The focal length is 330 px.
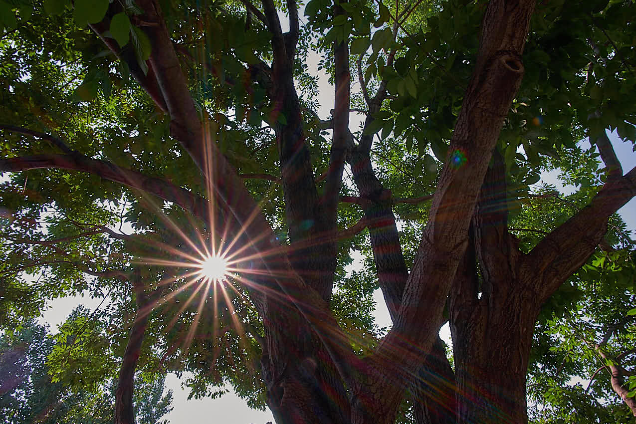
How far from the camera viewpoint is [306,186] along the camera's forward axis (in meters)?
2.90

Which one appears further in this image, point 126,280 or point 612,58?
point 126,280

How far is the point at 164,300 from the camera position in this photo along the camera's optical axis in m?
6.01

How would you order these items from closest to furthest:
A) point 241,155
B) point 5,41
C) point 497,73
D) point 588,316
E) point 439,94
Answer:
point 497,73
point 439,94
point 241,155
point 5,41
point 588,316

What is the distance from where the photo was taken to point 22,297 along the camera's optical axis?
6.13 m

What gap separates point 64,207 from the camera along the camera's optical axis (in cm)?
517

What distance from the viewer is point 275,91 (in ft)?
9.75

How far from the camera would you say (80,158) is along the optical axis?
2.22 m

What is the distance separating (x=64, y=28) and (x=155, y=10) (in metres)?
4.26

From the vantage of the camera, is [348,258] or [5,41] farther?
[348,258]

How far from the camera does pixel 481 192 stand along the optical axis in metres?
2.49

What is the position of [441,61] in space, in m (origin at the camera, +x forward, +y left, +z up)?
(2.20, -0.81, 0.99)

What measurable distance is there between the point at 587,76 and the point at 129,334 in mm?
7301

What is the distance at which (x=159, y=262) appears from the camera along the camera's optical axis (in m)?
5.33

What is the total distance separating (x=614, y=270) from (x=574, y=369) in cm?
555

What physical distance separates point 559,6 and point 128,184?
112 inches

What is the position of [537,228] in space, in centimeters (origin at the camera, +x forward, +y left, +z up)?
(593, -389, -30)

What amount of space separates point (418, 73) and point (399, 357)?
5.59 feet

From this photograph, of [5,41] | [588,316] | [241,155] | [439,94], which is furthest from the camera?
[588,316]

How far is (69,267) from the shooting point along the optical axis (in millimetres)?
6062

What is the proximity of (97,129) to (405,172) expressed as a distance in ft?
17.1

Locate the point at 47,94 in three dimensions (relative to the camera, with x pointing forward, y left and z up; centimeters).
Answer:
(467, 378, 165)
